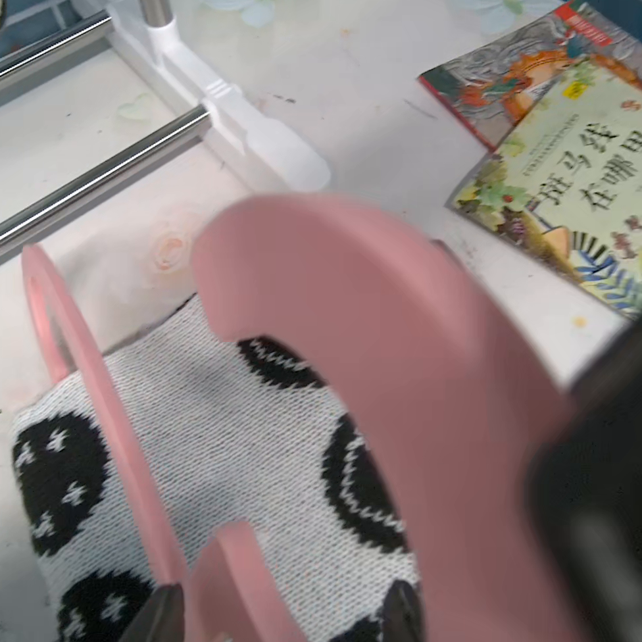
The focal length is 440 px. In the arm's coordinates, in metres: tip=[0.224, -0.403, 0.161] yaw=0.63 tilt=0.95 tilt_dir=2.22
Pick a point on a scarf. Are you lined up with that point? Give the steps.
Scarf: at (252, 421)
Going straight down, the gripper lands at: (289, 585)
Gap right in the image ≈ -0.016 m
Gap up in the image ≈ 0.061 m
Image right, in the arm's axes = (cos(yaw), sin(yaw)) = (cos(0.63), sin(0.63)) = (0.808, 0.589)
Image up, in the arm's axes = (-sin(yaw), cos(yaw)) = (-0.589, 0.808)
Move = gap right × image right + gap up × image up = -0.016 × (0.808, 0.589) + 0.061 × (-0.589, 0.808) = (-0.049, 0.040) m
New position = tip + move = (0.224, -0.403) + (-0.049, 0.040) = (0.175, -0.363) m
Distance to move = √((-0.049)² + 0.040²) = 0.063 m
Lined up (within 0.02 m)? 0.063 ≥ 0.02, so no
